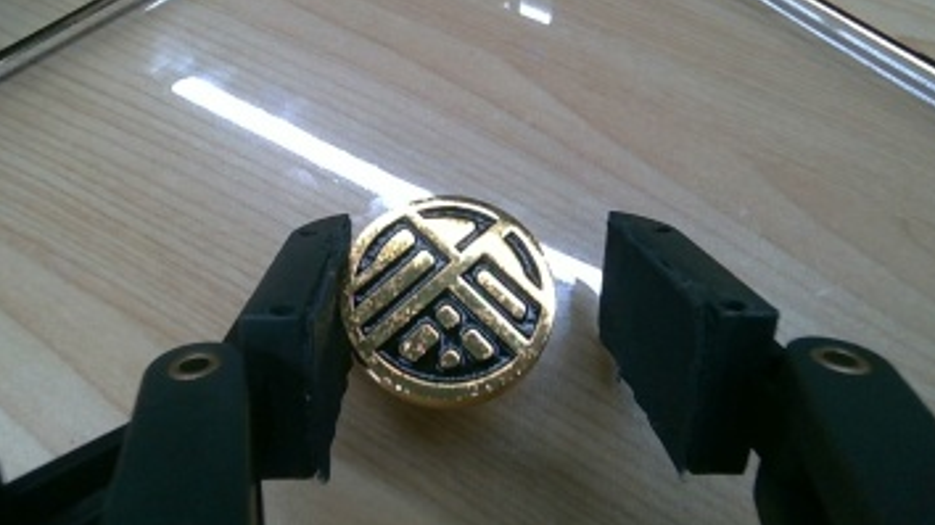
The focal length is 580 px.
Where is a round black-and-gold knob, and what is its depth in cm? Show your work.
Location: (447, 302)
Endpoints: (447, 199), (447, 404)
Span in the image = 404 − 199 = 205 px
Physical span ≈ 3.1 cm
Depth = focal length × physical span ÷ span in the image = 580 × 3.1 ÷ 205 = 8.8 cm
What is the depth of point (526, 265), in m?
0.088
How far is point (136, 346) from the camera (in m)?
0.113
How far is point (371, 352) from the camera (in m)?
0.084
